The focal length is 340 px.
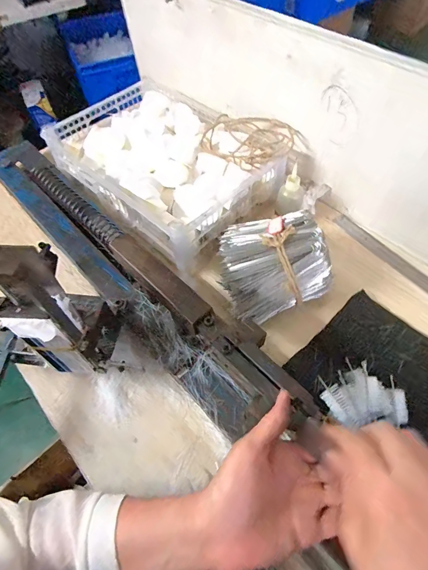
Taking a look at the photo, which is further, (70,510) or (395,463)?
(70,510)

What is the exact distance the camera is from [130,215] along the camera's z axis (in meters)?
0.63

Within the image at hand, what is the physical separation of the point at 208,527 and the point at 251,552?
3.8 centimetres

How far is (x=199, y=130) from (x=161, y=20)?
27.1 centimetres

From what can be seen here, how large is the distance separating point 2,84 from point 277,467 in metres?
2.18

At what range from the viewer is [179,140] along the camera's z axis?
0.61m

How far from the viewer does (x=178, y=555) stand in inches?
10.10

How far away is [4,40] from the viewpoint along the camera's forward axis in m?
1.56

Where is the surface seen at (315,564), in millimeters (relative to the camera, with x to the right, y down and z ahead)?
(109, 300, 366)

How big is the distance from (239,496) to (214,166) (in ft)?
1.66

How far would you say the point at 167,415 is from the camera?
46.5 cm

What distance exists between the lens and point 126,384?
0.49 meters

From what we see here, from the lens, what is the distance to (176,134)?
0.61 meters

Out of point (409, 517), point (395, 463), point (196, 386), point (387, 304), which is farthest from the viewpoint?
point (387, 304)

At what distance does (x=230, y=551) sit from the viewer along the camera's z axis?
252 millimetres

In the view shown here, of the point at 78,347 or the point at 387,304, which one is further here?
the point at 387,304

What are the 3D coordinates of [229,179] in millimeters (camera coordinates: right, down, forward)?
(28, -189, 609)

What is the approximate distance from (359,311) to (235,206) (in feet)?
0.87

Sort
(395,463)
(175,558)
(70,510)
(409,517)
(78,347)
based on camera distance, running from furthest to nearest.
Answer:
(78,347) → (70,510) → (175,558) → (395,463) → (409,517)

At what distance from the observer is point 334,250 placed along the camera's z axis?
59.2 cm

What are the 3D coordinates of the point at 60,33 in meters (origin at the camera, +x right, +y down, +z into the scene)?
(-0.809, -1.325, 1.797)

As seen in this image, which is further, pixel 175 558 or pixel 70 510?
pixel 70 510

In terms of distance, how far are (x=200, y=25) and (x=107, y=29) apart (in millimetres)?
1636
